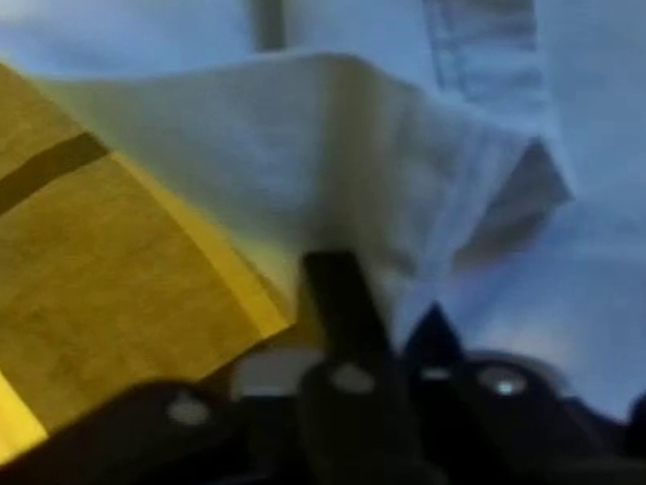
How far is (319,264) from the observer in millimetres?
163

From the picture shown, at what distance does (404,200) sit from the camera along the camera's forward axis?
0.499ft

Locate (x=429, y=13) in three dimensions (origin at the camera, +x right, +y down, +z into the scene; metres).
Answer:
(0.016, -0.035, 0.182)

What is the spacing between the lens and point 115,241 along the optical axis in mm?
339

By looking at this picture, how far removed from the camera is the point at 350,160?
15.9 centimetres

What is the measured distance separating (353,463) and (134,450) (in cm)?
2.1

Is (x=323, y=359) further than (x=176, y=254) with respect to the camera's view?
No

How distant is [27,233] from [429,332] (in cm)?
21.4

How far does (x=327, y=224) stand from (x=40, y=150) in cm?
18.0

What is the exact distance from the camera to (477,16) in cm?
18.2

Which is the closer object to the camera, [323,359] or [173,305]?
[323,359]

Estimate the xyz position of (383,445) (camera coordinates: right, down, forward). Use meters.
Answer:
(0.005, 0.019, 0.115)

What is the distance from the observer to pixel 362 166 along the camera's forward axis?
0.515 ft

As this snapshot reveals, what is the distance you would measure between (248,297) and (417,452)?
0.236 m

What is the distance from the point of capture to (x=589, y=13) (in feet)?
0.611

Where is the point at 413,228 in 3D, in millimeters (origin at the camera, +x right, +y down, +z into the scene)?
(11, -2, 151)

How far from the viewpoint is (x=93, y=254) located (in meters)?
0.340

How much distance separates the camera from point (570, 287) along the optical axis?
19.1 cm
